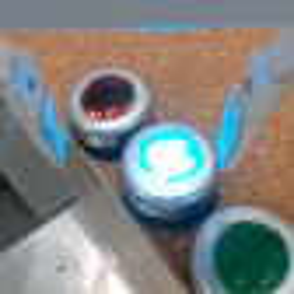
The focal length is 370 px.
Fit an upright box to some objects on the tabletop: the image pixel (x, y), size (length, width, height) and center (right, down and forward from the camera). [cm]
1. silver button with blue light: [169, 169]; [6.5, 6.3, 4.5]; [1.6, 2.1, 25.9] cm

